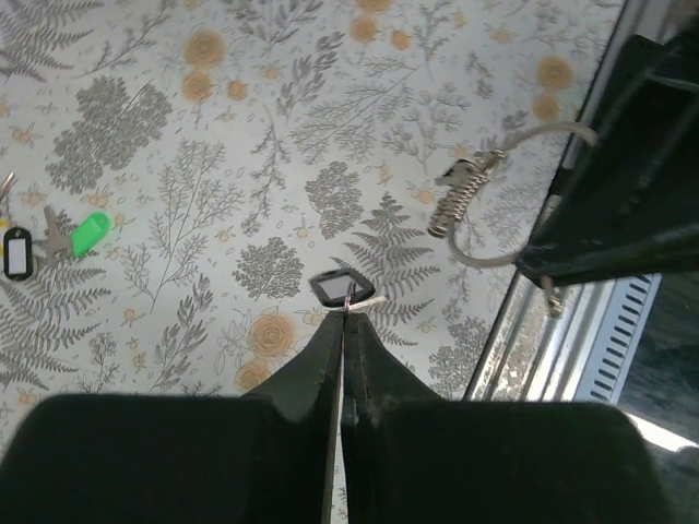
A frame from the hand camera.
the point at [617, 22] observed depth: 17.8 inches
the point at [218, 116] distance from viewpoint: 16.0 inches
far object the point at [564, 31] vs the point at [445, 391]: The point at [564, 31]
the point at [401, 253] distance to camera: 15.7 inches
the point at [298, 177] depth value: 15.8 inches
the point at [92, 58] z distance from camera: 16.0 inches
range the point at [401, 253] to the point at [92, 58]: 13.9 inches
